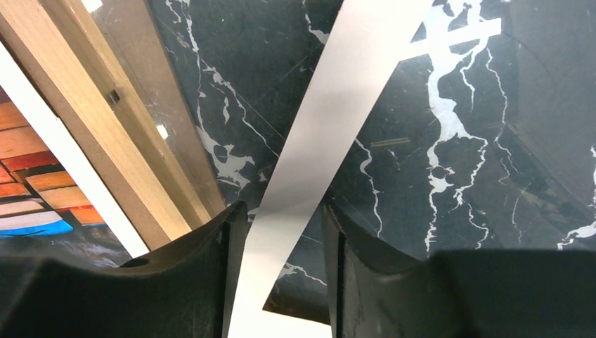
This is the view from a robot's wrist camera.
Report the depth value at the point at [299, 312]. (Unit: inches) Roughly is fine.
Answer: 8 inches
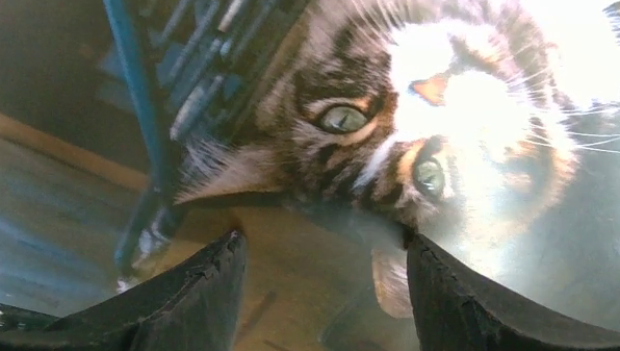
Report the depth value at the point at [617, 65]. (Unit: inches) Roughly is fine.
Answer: 5 inches
